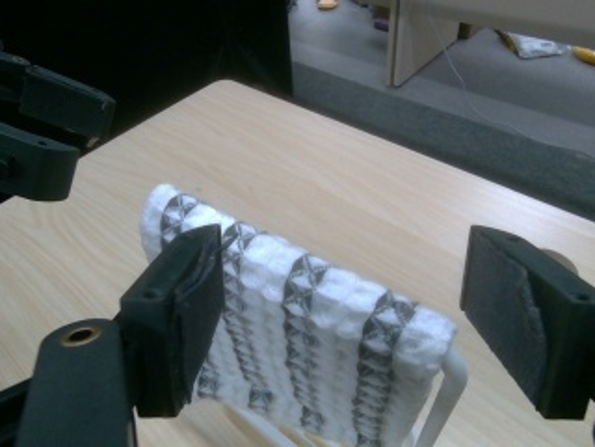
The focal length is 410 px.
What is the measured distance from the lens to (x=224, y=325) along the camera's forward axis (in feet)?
0.64

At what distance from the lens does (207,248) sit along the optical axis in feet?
0.29

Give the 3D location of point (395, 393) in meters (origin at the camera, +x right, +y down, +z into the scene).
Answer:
(0.036, 0.063, 0.150)

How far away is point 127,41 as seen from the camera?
1.23 metres

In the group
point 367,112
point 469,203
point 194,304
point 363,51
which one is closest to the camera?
point 194,304

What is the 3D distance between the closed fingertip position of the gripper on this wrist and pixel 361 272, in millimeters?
281

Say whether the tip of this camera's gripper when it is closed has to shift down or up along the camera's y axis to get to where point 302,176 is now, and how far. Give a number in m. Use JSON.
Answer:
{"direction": "up", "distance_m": 0.063}

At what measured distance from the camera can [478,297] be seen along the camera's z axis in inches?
3.67

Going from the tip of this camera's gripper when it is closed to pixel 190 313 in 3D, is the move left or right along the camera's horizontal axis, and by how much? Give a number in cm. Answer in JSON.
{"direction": "left", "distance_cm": 3.1}

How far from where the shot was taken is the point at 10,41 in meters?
0.99

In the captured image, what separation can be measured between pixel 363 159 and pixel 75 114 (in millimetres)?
352

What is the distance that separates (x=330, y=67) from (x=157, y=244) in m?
1.94

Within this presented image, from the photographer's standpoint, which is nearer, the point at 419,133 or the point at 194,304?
the point at 194,304

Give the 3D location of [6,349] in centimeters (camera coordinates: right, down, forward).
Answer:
(-26.2, 11.3, 36.7)

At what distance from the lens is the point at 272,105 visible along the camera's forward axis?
23.66 inches

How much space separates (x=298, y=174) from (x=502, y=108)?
4.748 ft

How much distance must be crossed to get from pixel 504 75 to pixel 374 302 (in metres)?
1.98

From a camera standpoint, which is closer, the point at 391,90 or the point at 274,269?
the point at 274,269

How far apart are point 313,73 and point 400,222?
1.67 metres

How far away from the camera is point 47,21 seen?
3.396 ft

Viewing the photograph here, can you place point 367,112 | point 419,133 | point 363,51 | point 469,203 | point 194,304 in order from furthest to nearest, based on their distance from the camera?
point 363,51 > point 367,112 > point 419,133 > point 469,203 > point 194,304

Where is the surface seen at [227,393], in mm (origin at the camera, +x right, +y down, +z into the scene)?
(-42, 104, 248)

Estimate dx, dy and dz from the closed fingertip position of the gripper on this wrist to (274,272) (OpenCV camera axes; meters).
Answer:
(-0.020, 0.012, 0.042)

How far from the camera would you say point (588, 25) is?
1.22 meters

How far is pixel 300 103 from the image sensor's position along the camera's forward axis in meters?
1.78

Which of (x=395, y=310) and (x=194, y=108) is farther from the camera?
(x=194, y=108)

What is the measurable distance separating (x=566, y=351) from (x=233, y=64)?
5.449ft
